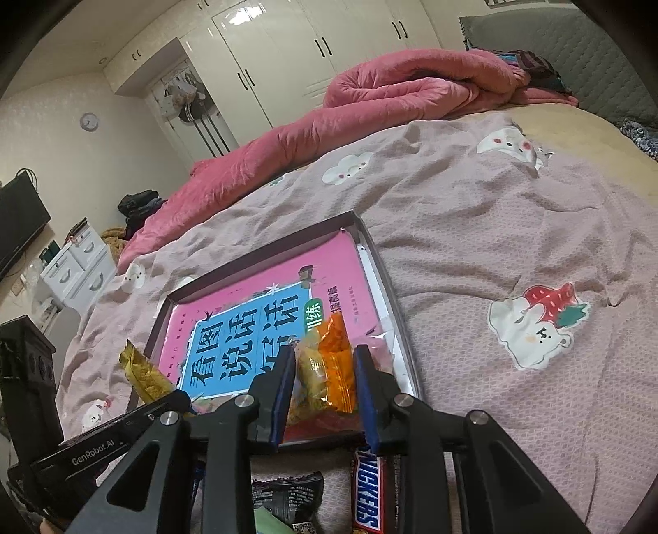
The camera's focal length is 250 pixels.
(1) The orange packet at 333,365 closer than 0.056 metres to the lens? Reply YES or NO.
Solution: NO.
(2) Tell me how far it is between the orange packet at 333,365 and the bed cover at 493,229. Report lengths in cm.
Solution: Measured point to point, the orange packet at 333,365 and the bed cover at 493,229 are 19.8 centimetres apart.
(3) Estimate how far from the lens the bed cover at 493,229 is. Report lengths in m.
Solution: Looking through the camera, the bed cover at 493,229 is about 0.198 metres away.
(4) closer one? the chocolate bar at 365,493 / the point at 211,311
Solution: Comparing the chocolate bar at 365,493 with the point at 211,311, the nearer to the camera is the chocolate bar at 365,493.
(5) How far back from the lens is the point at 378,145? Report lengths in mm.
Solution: Relative to the camera, the point at 378,145 sits at a depth of 393 millimetres.
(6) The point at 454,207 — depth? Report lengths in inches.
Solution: The point at 454,207 lies at roughly 8.6 inches from the camera.
